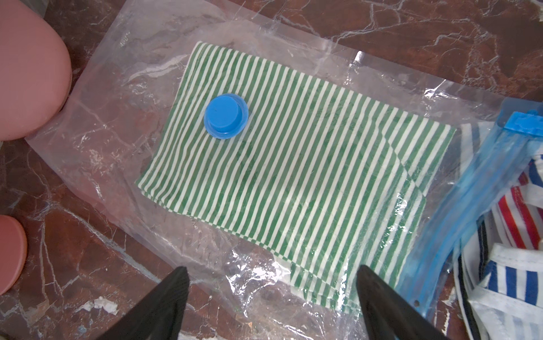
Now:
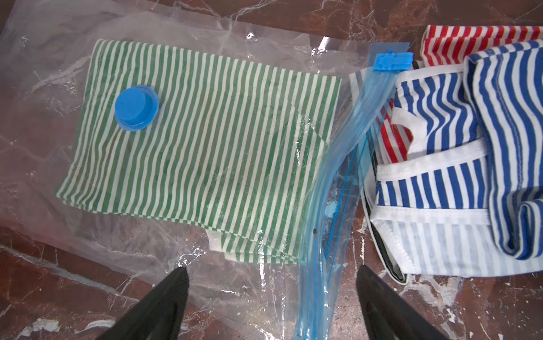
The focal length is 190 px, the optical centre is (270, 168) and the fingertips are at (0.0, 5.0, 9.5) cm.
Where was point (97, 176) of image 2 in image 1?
[177, 175]
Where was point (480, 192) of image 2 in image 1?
out of view
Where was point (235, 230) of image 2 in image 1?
[307, 266]
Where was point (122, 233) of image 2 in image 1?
[190, 236]
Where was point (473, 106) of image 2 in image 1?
out of view
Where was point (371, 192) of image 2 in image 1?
[473, 265]
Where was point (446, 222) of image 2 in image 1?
out of view
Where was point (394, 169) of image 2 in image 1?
[522, 256]
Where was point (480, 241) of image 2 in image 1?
out of view
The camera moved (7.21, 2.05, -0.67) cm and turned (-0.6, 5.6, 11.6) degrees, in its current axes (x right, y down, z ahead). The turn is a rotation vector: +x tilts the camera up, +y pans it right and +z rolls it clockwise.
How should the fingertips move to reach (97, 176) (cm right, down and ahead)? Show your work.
In image 1: (177, 175)
Lens distortion: small
Corrected for the turn = (177, 175) rotated by (0.6, -5.6, -11.6) degrees = (156, 195)
Parallax in x = 156 - 97 = 59 px
Pixels from centre = 156 - 270 = -114 px
Depth = (focal length * move right - pixels from centre * move ahead) / parallax = (190 * 7.21 - (-114) * (-0.67)) / 59 = (1369.9 - 76.38) / 59 = 1293.52 / 59 = 21.9 cm
Right of the camera = (x - centre x) * depth / focal length = (97 - 270) * 21.9 / 190 = -19.9 cm
Down from the camera = (y - centre y) * depth / focal length = (176 - 168) * 21.9 / 190 = 0.9 cm
Offset = (right, down, depth) - fingertips = (-19.9, 0.9, 21.9) - (0.0, 5.0, 9.5) = (-19.9, -4.1, 12.4) cm
If I closed now, would that point be between the fingertips? no
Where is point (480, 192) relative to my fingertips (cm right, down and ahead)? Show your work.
In image 1: out of view, so can't triangulate
Depth by eye ~ 14.6 cm
Right of the camera ~ 16.2 cm
Down from the camera ~ 1.7 cm
Offset = (right, down, depth) - fingertips = (16.2, 1.7, 14.6) - (0.0, 5.0, 9.5) = (16.2, -3.3, 5.1) cm
If I closed now, would that point be between the fingertips? no
